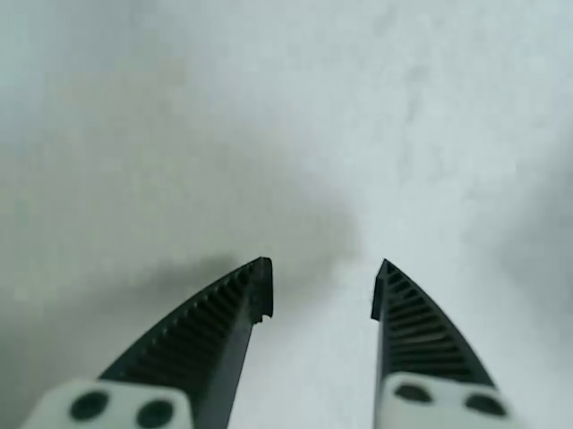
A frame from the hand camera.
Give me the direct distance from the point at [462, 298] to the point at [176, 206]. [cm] 10.7 cm.
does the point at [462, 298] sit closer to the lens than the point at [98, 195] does Nope.
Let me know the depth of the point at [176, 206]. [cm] 13.1 cm.
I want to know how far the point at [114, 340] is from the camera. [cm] 12.7 cm.
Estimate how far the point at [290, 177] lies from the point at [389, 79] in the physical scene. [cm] 5.1 cm.
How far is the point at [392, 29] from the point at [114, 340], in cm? 14.1 cm.
